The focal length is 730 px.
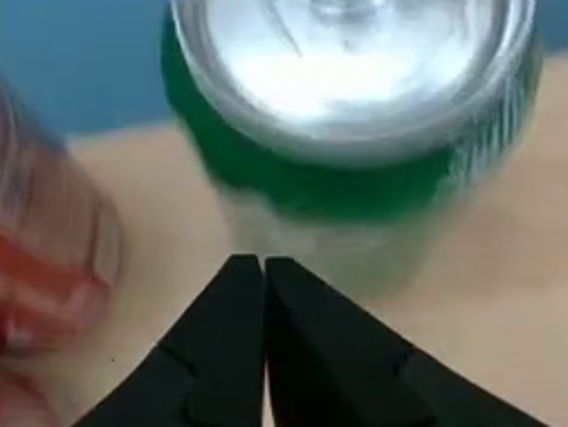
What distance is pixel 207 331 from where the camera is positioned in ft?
0.263

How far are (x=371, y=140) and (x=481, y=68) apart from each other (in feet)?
0.064

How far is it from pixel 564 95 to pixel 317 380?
0.616 feet

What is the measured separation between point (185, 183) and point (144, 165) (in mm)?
15

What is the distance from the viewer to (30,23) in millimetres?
301

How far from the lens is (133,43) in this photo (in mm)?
297

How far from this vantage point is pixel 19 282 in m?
0.149

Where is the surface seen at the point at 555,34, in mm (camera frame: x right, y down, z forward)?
(104, -69, 290)

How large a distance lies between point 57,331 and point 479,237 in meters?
0.123

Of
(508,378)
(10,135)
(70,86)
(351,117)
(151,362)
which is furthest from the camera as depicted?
(70,86)

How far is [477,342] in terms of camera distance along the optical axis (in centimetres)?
21.2

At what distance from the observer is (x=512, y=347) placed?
0.696 feet

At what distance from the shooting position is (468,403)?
0.067m

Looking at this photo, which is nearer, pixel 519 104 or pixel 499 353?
pixel 519 104

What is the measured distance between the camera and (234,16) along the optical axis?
0.105 meters

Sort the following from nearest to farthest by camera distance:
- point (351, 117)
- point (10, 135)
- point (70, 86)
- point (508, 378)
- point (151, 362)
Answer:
1. point (151, 362)
2. point (351, 117)
3. point (10, 135)
4. point (508, 378)
5. point (70, 86)

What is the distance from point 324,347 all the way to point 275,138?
35 mm

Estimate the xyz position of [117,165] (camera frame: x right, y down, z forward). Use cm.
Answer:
(-5.4, -1.6, 23.2)

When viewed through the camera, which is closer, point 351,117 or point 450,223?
point 351,117

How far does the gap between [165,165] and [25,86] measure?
0.100 metres

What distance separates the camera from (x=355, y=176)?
0.109 meters

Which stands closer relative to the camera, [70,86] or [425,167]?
[425,167]

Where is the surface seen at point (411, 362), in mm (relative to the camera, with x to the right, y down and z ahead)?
(12, 14, 74)
